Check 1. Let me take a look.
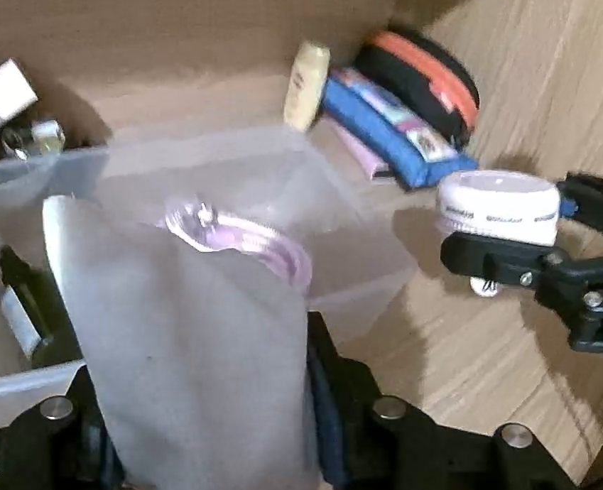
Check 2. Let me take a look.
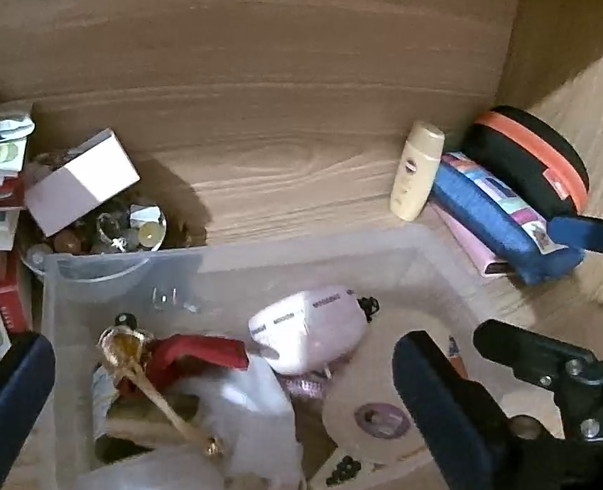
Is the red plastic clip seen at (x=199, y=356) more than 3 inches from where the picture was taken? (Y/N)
Y.

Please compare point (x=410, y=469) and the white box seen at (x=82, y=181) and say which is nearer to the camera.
point (x=410, y=469)

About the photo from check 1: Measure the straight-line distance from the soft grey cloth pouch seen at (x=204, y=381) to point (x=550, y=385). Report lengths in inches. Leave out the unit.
14.4

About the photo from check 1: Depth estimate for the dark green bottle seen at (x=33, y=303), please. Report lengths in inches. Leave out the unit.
8.5

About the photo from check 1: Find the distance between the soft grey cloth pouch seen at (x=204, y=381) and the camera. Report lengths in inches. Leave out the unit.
3.4

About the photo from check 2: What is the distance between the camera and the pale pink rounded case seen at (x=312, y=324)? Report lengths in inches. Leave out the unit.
8.2

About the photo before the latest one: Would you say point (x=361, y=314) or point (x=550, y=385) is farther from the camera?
point (x=550, y=385)

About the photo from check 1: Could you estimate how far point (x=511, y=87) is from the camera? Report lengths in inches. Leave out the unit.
16.4

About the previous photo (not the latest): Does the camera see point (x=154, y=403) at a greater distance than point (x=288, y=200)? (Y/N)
N.

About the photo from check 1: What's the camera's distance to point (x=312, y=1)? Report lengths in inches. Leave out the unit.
17.5

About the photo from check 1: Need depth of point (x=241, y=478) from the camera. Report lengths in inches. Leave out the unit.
3.2

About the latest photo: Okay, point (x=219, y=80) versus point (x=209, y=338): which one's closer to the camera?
point (x=209, y=338)

